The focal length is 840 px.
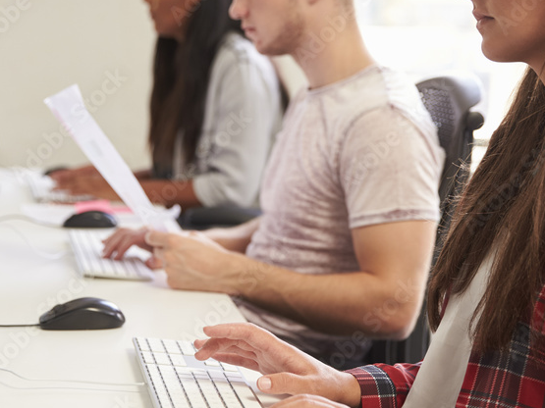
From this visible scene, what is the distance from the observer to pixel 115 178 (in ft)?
4.71

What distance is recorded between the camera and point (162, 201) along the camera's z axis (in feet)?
7.85

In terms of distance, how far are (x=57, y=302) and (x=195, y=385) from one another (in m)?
0.46

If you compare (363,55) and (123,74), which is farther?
(123,74)

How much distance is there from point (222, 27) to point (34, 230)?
972 millimetres

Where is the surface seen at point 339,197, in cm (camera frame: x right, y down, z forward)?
(12, -1, 154)

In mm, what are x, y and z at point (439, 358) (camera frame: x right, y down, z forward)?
(201, 185, 1016)

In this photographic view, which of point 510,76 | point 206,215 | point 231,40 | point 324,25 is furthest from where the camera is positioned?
point 510,76

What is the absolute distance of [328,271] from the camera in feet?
5.11

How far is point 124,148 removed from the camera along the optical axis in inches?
145

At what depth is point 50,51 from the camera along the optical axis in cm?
361

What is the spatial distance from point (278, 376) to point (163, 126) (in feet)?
5.96

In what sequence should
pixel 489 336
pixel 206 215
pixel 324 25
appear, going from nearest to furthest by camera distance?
pixel 489 336, pixel 324 25, pixel 206 215

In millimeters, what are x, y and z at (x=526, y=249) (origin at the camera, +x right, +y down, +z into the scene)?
(265, 47, 874)

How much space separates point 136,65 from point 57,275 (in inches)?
86.8

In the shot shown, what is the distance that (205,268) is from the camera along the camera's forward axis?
1458mm

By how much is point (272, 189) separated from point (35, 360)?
696 mm

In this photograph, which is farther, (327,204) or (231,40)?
(231,40)

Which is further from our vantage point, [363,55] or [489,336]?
[363,55]

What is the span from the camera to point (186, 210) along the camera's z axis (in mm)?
2341

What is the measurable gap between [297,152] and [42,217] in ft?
2.61

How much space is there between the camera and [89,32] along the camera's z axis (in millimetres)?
3591

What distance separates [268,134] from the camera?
246cm
